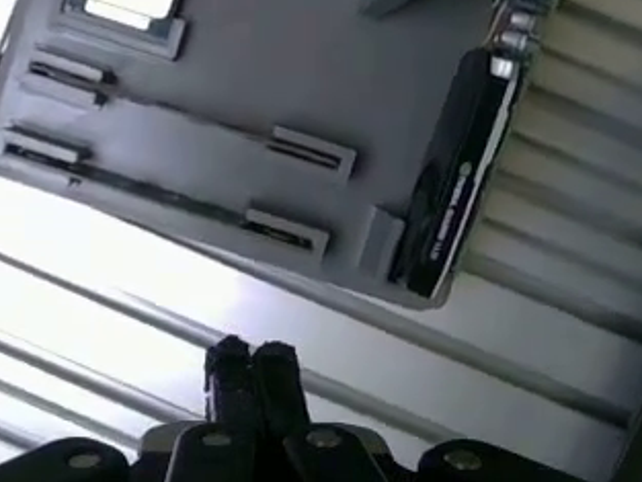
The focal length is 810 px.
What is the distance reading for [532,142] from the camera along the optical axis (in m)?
0.37

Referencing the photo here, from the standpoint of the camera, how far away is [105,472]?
0.10 meters

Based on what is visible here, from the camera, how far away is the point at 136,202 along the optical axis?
13.56 inches

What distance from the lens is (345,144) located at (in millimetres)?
352

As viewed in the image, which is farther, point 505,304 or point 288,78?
point 505,304

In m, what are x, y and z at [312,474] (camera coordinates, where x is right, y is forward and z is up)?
(-0.001, 0.107, -0.029)

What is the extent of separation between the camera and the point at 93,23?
326 millimetres

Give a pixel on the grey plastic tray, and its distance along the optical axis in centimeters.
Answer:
[353, 60], 34.9 centimeters

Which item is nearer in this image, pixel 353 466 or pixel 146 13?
pixel 353 466

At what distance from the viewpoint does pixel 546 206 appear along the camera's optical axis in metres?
0.38

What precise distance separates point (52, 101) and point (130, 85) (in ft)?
0.12

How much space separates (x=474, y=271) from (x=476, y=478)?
0.904 feet

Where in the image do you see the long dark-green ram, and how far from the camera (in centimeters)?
(150,187), 34.7 centimeters

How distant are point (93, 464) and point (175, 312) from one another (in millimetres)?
265

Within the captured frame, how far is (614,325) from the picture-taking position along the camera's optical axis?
385 mm

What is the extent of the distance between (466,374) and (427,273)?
0.10 m

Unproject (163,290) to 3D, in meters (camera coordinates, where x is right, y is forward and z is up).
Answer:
(-0.071, 0.362, -0.022)

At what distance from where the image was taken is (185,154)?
34.6 centimetres

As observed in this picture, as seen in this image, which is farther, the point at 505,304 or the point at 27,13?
the point at 505,304
